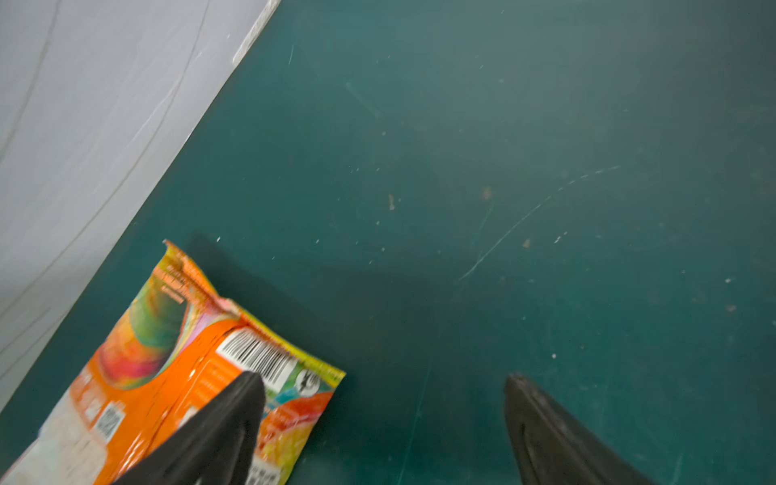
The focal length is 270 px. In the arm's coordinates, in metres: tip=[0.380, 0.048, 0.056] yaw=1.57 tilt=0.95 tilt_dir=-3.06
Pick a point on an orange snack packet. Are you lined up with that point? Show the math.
Orange snack packet: at (167, 378)
Spot straight below the gripper: (396, 390)
Error right in the picture ≈ -0.102 m
Error up in the picture ≈ 0.005 m
Picture right, in the arm's axes = (cos(yaw), sin(yaw)) = (cos(1.57), sin(1.57)) = (0.001, 1.000)
Picture up, in the arm's axes = (-sin(yaw), cos(yaw)) = (-1.000, 0.001)
Move = error right × picture right + error up × picture up = -0.102 × (0.001, 1.000) + 0.005 × (-1.000, 0.001) = (-0.005, -0.102) m
Goal = tip + move = (0.380, 0.048) + (-0.005, -0.102) = (0.375, -0.054) m
Distance to move = √((-0.005)² + (-0.102)²) = 0.102 m
Lined up (within 0.02 m)? 0.102 ≥ 0.02, so no
